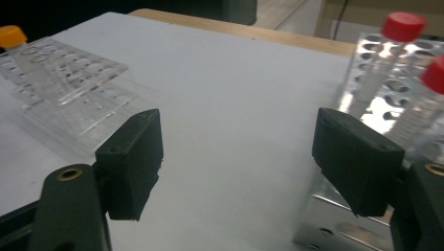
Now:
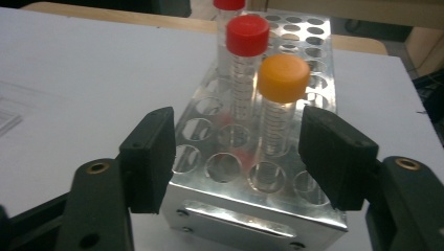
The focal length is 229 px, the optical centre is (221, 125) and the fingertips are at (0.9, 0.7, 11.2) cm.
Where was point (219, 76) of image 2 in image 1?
[356, 101]
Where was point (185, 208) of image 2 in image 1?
[338, 230]
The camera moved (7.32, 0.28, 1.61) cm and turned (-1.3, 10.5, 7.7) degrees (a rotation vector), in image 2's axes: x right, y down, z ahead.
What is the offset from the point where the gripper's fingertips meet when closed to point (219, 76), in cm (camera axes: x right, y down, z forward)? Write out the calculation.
In image 1: (356, 101)
Lens distortion: small
Corrected for the turn = (356, 101) rotated by (1.3, -10.5, -7.7) degrees = (301, 84)
Parallax in x = 301 − 219 = 82 px
Pixels from centre = 301 − 221 = 80 px
Depth = (focal length × move right − pixels from centre × move ahead) ÷ parallax = (229 × 7.32 − 80 × 1.61) ÷ 82 = (1676.28 − 128.8) ÷ 82 = 1547.48 ÷ 82 = 18.9 cm
Right of the camera = (x − centre x) × depth ÷ focal length = (219 − 221) × 18.9 ÷ 229 = -0.2 cm
Down from the camera = (y − centre y) × depth ÷ focal length = (76 − 125) × 18.9 ÷ 229 = -4.0 cm
From the fingertips = (right, down, depth) − fingertips = (-0.2, -4.0, 18.9) − (0.9, 0.7, 11.2) = (-1.1, -4.7, 7.7) cm
If I closed now, would that point be between the fingertips? no
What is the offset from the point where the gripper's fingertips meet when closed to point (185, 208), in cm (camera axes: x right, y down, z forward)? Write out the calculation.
In image 1: (338, 230)
Lens distortion: small
Corrected for the turn = (338, 230) rotated by (1.3, -10.5, -7.7) degrees = (300, 204)
Parallax in x = 300 − 185 = 115 px
Pixels from centre = 300 − 221 = 79 px
Depth = (focal length × move right − pixels from centre × move ahead) ÷ parallax = (229 × 7.32 − 79 × 1.61) ÷ 115 = (1676.28 − 127.19) ÷ 115 = 1549.09 ÷ 115 = 13.5 cm
Right of the camera = (x − centre x) × depth ÷ focal length = (185 − 221) × 13.5 ÷ 229 = -2.1 cm
Down from the camera = (y − centre y) × depth ÷ focal length = (208 − 125) × 13.5 ÷ 229 = 4.9 cm
From the fingertips = (right, down, depth) − fingertips = (-2.1, 4.9, 13.5) − (0.9, 0.7, 11.2) = (-3.0, 4.2, 2.3) cm
If I closed now, would that point be between the fingertips? no
